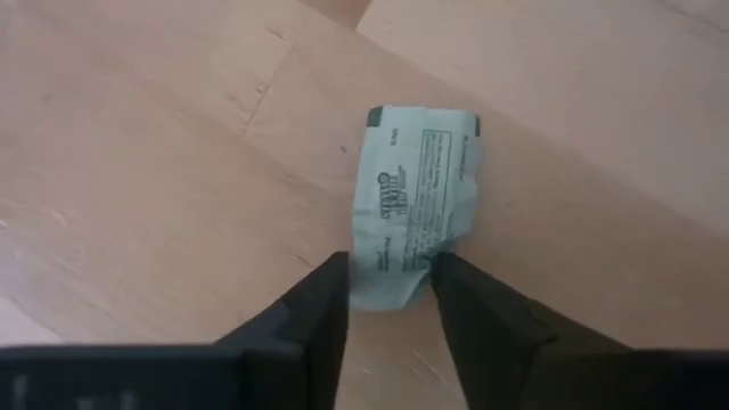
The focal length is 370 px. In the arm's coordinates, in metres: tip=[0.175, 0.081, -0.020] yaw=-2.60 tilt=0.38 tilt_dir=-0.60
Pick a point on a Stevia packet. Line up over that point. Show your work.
Stevia packet: pixel (416, 194)
Going straight down, the gripper lands at: (399, 268)
Offset right in the picture ≈ 0.005 m
Offset up in the picture ≈ 0.022 m
Picture right, in the arm's axes = (cos(yaw), sin(yaw)) = (cos(-2.60), sin(-2.60)) = (-0.857, -0.516)
Picture up, in the arm's axes = (-sin(yaw), cos(yaw)) = (0.516, -0.857)
Move = offset right × picture right + offset up × picture up = 0.005 × (-0.857, -0.516) + 0.022 × (0.516, -0.857) = (0.007, -0.021) m
New position = tip + move = (0.175, 0.081) + (0.007, -0.021) = (0.182, 0.060) m
Distance to move = √(0.007² + (-0.021)²) = 0.022 m
Already lined up (within 0.02 m)? 0.022 ≥ 0.02, so no
